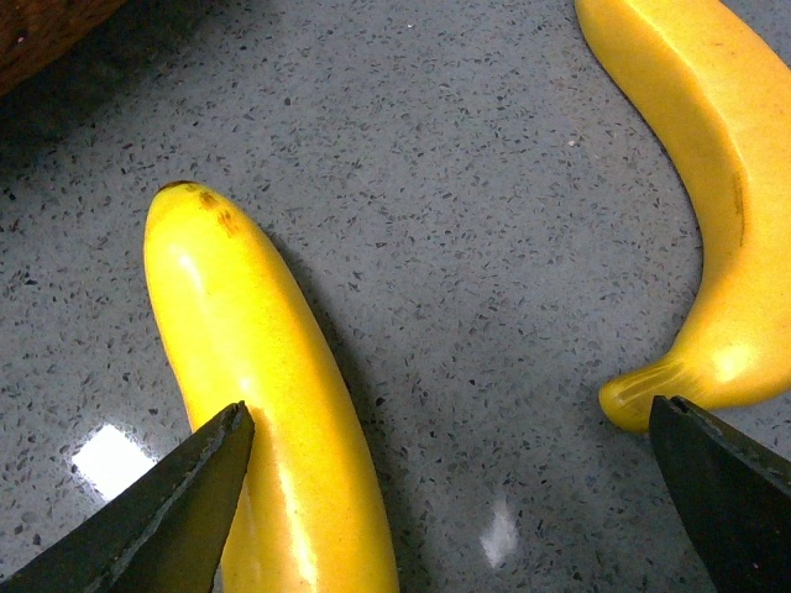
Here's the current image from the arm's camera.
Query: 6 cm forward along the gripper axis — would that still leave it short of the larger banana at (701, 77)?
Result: Yes
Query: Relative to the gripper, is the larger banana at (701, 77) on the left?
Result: No
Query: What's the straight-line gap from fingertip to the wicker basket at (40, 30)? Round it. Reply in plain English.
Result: roughly 17 cm
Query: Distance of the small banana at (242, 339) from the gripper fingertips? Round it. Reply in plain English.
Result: I'd put it at 5 cm.
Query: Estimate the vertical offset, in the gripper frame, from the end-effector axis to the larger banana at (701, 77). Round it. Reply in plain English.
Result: Should be 5 cm up.
